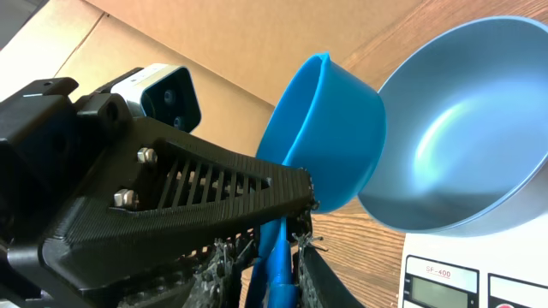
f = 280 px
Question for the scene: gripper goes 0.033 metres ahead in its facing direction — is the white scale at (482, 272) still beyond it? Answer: Yep.
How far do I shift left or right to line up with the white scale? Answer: Right: 0.157 metres.
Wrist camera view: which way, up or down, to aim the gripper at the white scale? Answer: Down.
